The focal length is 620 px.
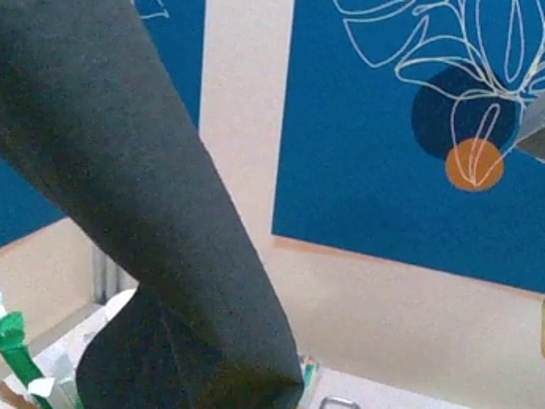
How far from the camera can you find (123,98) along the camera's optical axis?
2.55 inches

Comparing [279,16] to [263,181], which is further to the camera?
[263,181]

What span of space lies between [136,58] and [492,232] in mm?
699

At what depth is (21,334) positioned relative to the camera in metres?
0.394

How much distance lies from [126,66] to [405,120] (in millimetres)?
672

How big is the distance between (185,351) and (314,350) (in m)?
0.773

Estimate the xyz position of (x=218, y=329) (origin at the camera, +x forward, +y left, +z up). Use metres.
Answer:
(0.070, 0.006, -0.014)

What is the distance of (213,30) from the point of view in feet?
2.484

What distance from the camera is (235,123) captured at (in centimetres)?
78.1

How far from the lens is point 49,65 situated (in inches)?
2.45

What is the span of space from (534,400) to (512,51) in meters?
0.411

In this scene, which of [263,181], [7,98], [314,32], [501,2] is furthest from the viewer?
[263,181]

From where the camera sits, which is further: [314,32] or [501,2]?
[314,32]

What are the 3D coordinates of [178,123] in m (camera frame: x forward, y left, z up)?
(0.068, 0.010, 0.009)

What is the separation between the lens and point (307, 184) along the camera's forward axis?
771mm

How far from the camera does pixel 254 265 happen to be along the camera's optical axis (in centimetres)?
7.3

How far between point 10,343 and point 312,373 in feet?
1.305

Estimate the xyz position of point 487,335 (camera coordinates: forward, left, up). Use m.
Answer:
(0.744, -0.256, -0.157)

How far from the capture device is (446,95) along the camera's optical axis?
27.12 inches

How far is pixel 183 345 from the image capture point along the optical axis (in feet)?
0.254

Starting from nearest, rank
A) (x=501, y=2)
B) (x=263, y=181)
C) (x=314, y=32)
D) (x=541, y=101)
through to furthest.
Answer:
(x=541, y=101), (x=501, y=2), (x=314, y=32), (x=263, y=181)

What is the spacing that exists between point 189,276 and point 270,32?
0.700 meters

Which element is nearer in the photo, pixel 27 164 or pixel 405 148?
pixel 27 164
